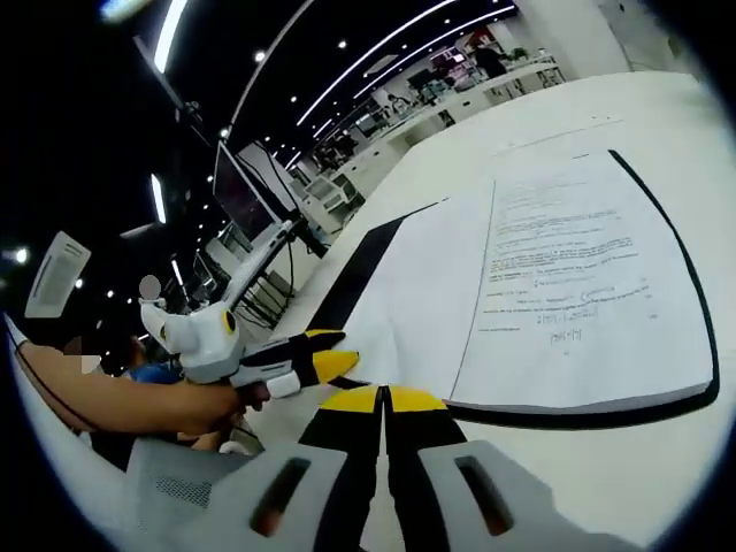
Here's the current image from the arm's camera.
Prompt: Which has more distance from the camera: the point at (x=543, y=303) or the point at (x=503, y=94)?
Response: the point at (x=503, y=94)

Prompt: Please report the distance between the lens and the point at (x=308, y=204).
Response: around 346.4cm

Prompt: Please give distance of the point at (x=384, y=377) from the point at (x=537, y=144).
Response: around 43.6cm

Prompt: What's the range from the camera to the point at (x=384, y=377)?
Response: around 19.9cm

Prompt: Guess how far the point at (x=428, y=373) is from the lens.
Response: around 17.3cm

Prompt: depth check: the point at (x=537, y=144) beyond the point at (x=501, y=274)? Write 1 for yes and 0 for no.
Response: 1

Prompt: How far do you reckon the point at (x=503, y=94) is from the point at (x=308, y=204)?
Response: around 380.6cm

